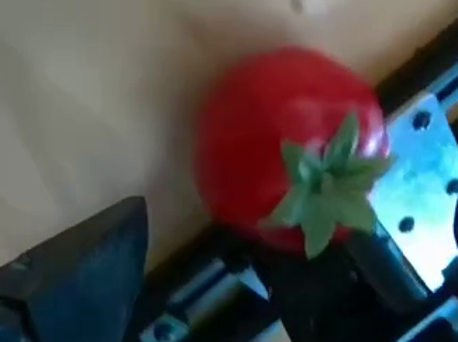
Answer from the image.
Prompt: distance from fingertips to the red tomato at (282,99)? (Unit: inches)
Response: Approximately 2 inches.

